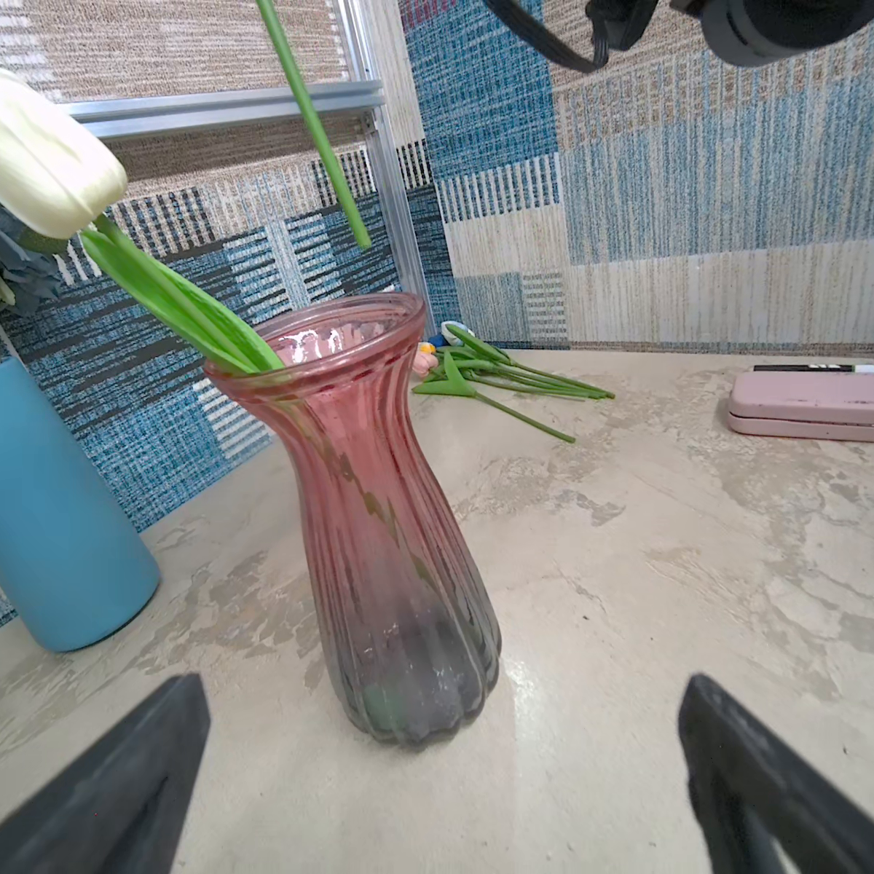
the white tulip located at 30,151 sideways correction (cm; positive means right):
-12
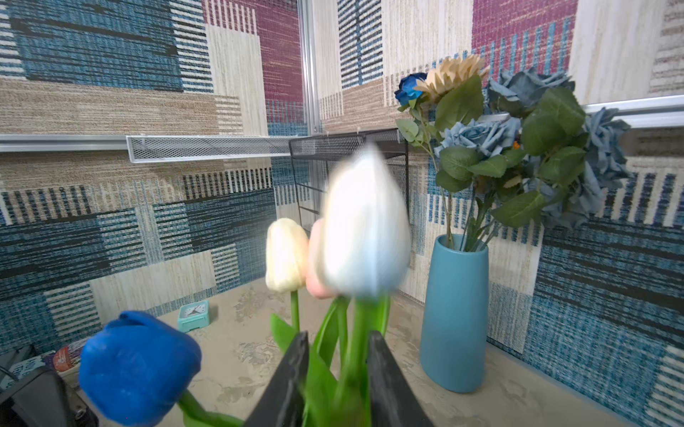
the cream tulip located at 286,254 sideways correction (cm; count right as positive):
-3
